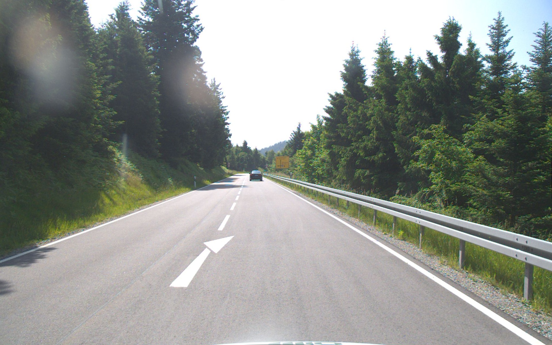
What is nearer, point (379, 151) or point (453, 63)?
point (453, 63)

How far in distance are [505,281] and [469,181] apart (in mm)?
14758

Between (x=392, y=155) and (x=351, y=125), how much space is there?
6.12m

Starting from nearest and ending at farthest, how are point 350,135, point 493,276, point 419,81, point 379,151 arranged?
point 493,276, point 419,81, point 379,151, point 350,135

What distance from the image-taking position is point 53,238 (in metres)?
11.6

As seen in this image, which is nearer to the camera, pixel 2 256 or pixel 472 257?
pixel 472 257

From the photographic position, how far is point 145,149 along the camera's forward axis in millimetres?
46466

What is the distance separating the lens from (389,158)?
3395 centimetres

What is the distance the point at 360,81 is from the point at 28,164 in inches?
1344

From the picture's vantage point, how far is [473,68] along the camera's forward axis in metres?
30.7

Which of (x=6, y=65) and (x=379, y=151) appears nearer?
(x=6, y=65)

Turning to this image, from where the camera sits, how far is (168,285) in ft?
20.4

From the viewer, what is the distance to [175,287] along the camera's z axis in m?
6.14

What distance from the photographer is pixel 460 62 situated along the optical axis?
29.6 metres

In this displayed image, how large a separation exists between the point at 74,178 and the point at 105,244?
1115 cm

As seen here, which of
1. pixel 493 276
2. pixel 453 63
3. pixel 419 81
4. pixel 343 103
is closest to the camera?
pixel 493 276

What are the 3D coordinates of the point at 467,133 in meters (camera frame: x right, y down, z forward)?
(10.37, -1.92, 25.83)

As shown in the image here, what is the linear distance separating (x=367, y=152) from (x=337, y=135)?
345 inches

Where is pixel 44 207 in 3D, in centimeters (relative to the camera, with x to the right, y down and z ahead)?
(-765, 115, 1503)

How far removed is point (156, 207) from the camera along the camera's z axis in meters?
20.2

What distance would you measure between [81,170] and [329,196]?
11.9 metres

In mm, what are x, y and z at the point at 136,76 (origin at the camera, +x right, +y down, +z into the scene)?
(-12761, -7902, 41135)

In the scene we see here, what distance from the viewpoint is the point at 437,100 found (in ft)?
98.3
